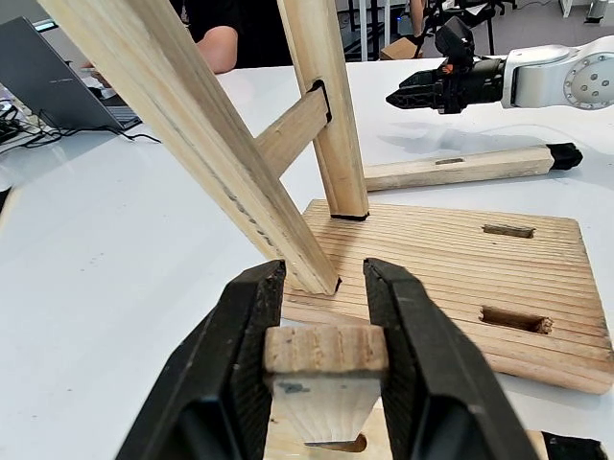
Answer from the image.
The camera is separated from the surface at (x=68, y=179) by 53 cm.
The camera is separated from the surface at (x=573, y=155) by 30 cm.
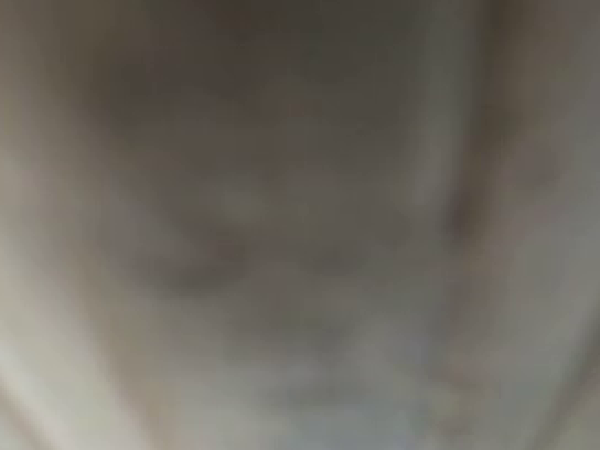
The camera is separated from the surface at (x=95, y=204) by 4 cm.
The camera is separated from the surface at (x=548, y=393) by 4 cm.
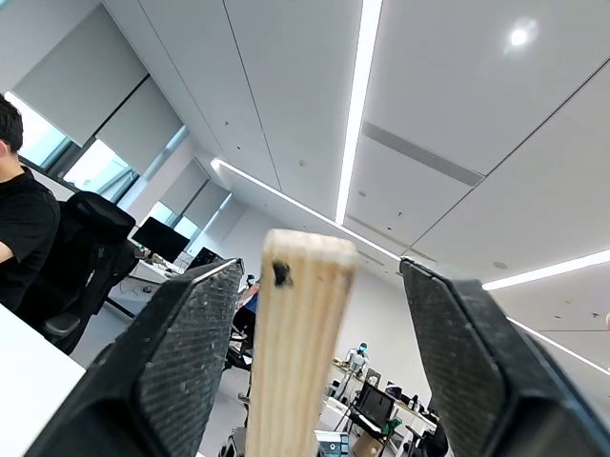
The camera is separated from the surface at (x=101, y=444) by 5 cm.
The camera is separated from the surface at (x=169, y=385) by 6 cm.
